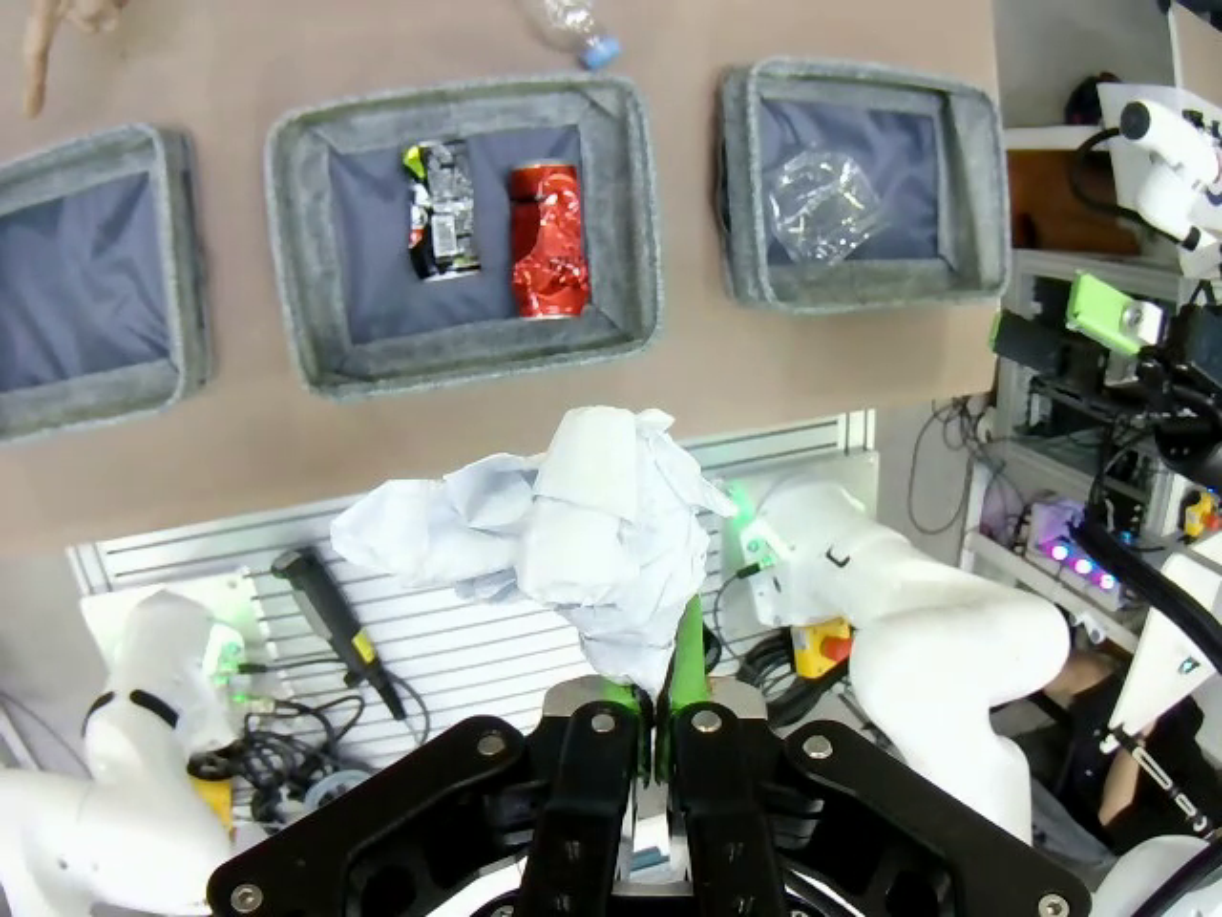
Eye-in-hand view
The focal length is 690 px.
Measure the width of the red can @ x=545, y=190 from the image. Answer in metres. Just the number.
0.055
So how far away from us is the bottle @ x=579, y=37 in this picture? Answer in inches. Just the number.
19.5
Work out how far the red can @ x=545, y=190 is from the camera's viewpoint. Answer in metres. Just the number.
0.502
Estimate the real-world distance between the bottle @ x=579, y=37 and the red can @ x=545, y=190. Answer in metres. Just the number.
0.143
